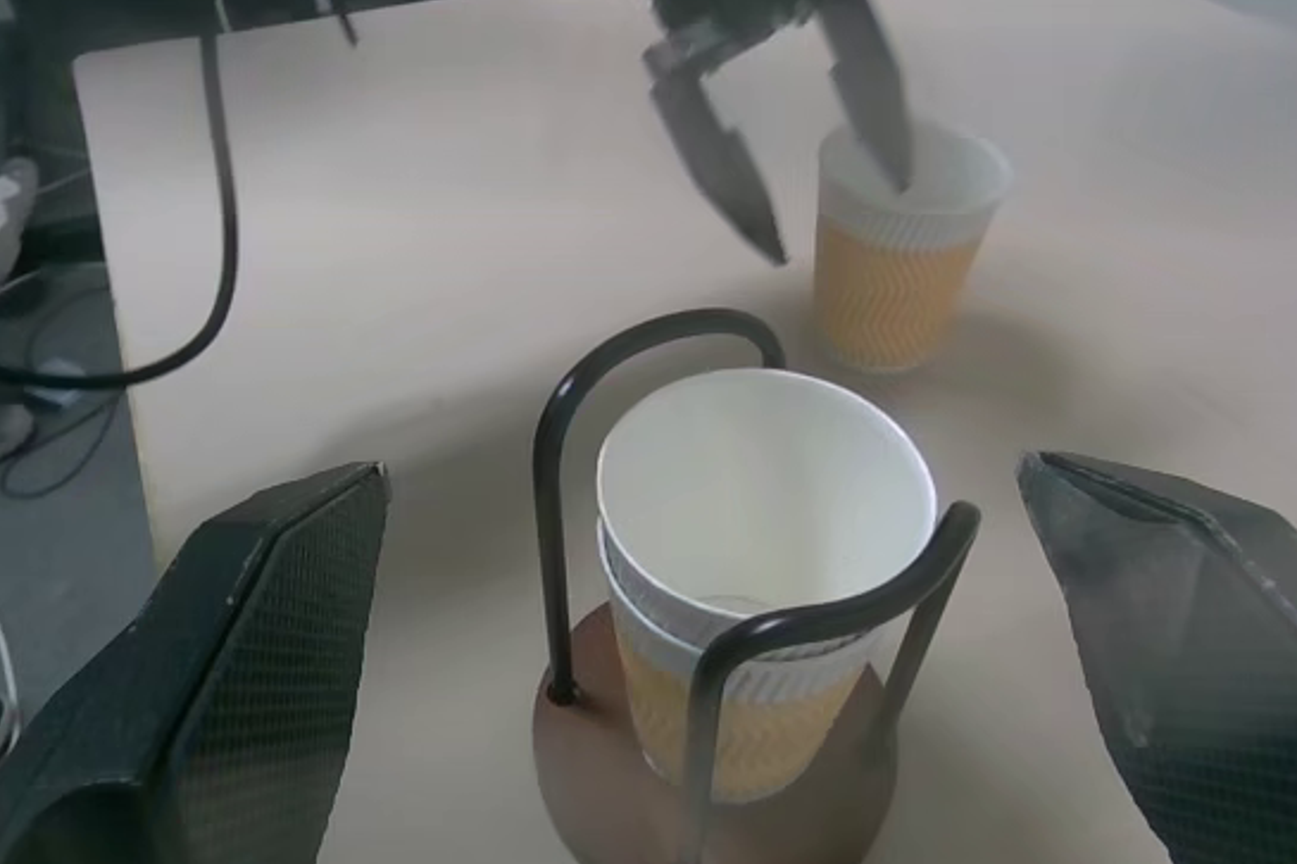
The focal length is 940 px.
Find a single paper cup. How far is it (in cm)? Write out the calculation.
Pixel: (900, 246)
Opposite edges: (814, 242), (976, 248)
Size in the image = sqrt((976 - 814)**2 + (248 - 242)**2) = 162 px
Physical size ~ 6.1 cm
Distance from the camera = focal length * physical size / size in the image = 940 * 6.1 / 162 = 35.4 cm
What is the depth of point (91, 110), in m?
0.55
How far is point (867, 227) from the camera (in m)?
0.35
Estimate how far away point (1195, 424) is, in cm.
37.9
